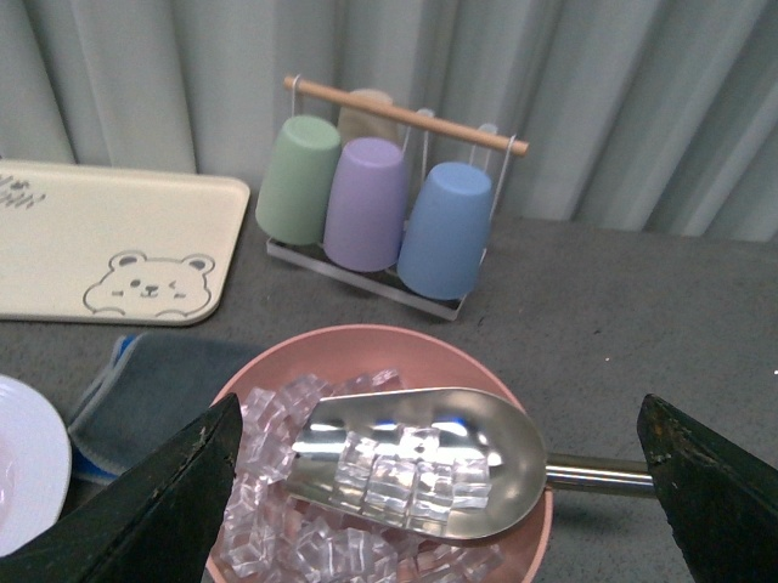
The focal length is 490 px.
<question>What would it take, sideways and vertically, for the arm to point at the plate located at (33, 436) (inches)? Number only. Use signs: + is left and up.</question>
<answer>[9.9, -6.9]</answer>
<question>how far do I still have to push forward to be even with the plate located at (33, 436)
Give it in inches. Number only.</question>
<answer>6.2</answer>
